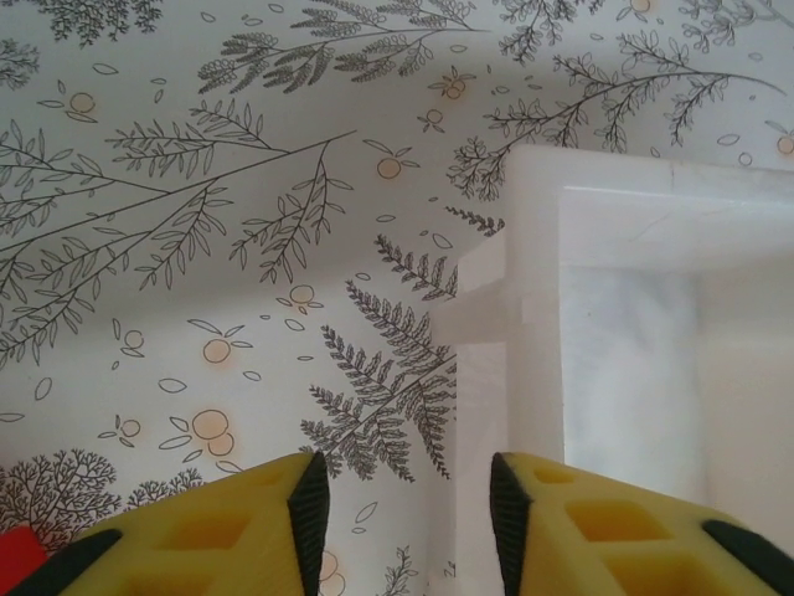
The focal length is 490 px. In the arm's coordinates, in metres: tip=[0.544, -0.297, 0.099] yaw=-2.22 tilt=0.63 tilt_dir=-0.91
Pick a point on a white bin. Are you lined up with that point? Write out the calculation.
White bin: pixel (618, 325)
Going straight down, the gripper lands at: (368, 432)
Gap right in the image ≈ 0.096 m
Gap up in the image ≈ 0.037 m
Image right, in the arm's axes = (cos(yaw), sin(yaw)) = (cos(-2.22), sin(-2.22)) = (-0.605, -0.797)
Image up, in the arm's axes = (-sin(yaw), cos(yaw)) = (0.797, -0.605)
Move = gap right × image right + gap up × image up = 0.096 × (-0.605, -0.797) + 0.037 × (0.797, -0.605) = (-0.029, -0.099) m
Target = tip + move = (0.544, -0.297) + (-0.029, -0.099) = (0.515, -0.396) m
Length of the move = √((-0.029)² + (-0.099)²) = 0.103 m
Lined up (within 0.02 m)? 0.103 ≥ 0.02, so no
